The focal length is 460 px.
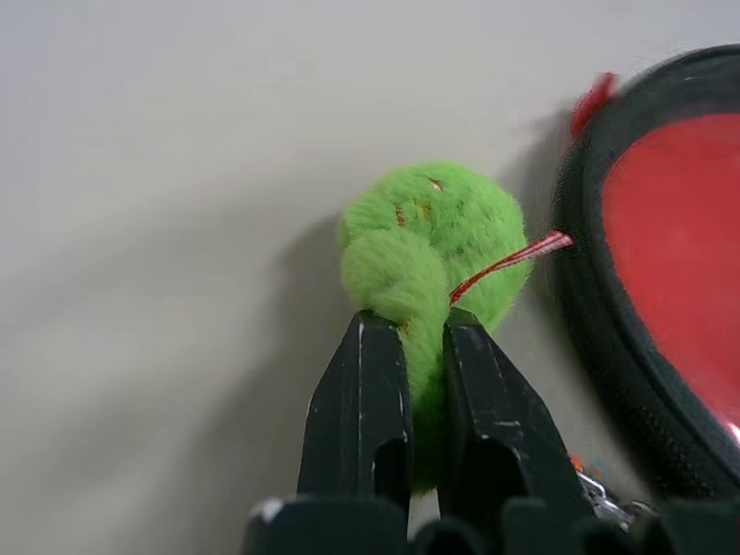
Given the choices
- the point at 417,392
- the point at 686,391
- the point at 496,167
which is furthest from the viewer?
the point at 496,167

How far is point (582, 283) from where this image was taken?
116 mm

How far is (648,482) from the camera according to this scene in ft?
0.36

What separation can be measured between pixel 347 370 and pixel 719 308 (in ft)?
0.38

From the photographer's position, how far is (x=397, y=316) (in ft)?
0.27

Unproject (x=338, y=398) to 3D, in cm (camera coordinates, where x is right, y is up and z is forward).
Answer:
(-0.5, -1.8, 6.8)

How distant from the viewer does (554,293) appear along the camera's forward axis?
5.18 inches

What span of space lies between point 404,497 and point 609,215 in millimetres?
107

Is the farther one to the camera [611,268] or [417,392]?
[611,268]

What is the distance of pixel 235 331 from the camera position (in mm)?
114

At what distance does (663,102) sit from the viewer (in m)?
0.15

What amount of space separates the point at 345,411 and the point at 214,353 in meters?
0.06

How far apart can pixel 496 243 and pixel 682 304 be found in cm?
6.6

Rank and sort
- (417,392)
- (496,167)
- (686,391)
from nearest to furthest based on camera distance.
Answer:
(417,392) → (686,391) → (496,167)

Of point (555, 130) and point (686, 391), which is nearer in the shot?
point (686, 391)

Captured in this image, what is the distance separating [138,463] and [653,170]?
0.16 meters

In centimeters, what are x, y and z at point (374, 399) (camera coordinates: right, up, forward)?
(0.1, -1.7, 6.5)

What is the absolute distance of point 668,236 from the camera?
0.13 metres

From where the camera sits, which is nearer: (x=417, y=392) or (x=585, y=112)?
(x=417, y=392)

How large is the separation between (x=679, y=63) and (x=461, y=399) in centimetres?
14.7

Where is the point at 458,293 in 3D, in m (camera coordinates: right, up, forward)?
(0.018, -0.003, 0.096)

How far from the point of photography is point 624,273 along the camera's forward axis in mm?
127

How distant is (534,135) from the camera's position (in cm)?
15.6
